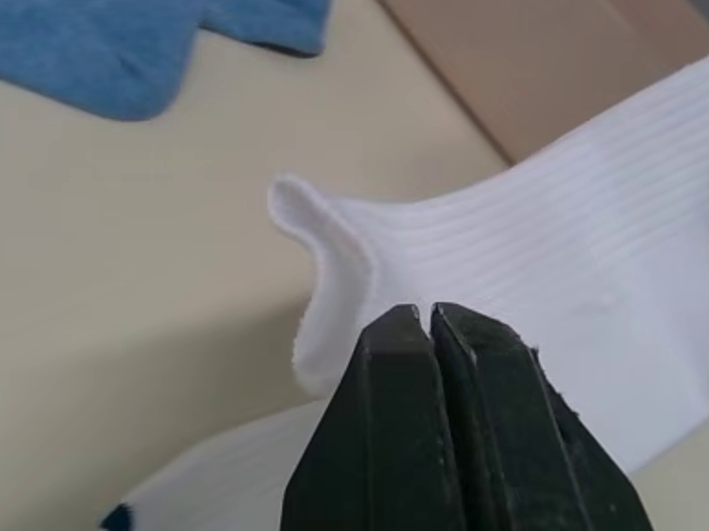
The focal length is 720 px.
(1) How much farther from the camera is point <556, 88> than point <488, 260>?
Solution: about 22.0 cm
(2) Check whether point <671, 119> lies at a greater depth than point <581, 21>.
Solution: nope
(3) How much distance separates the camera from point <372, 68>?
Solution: about 38.7 cm
